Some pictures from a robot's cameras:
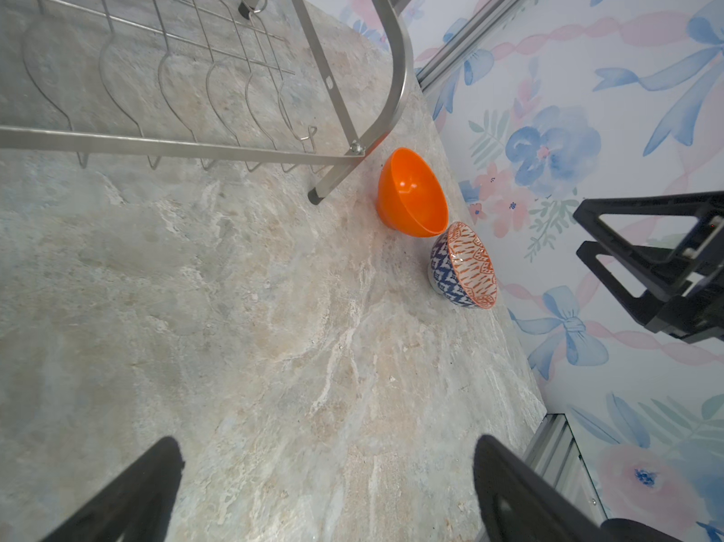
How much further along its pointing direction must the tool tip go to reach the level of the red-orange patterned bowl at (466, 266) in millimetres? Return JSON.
{"estimate_mm": 356}
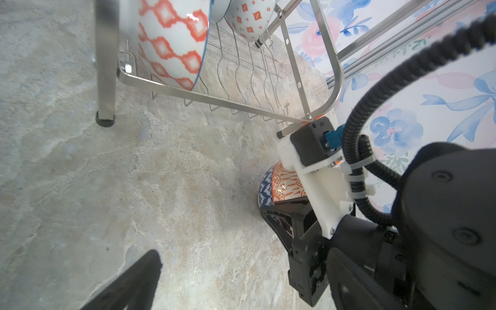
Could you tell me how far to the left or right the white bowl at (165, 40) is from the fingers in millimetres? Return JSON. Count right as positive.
{"right_mm": -57}
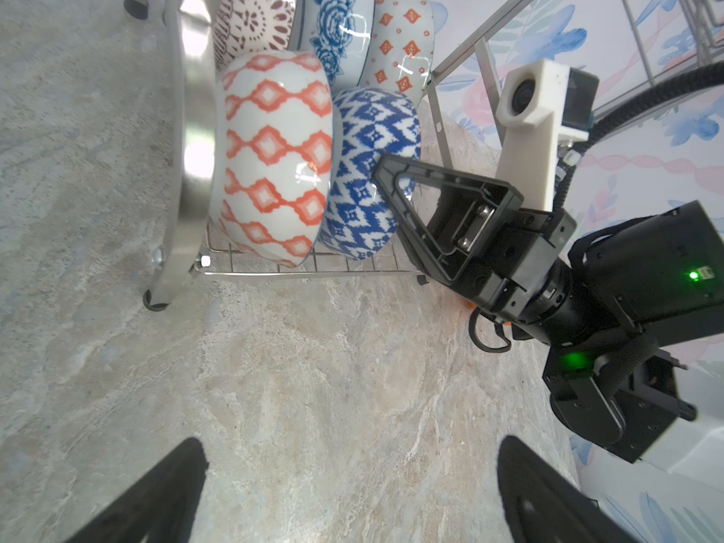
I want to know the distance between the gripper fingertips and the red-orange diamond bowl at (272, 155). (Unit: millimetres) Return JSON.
{"estimate_mm": 113}
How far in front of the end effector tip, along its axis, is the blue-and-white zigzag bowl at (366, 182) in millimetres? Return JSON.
{"estimate_mm": 120}
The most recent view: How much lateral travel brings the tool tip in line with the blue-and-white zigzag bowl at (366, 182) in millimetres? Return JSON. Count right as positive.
{"right_mm": 8}
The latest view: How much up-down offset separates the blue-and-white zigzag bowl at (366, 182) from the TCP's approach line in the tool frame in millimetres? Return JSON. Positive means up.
{"up_mm": 54}
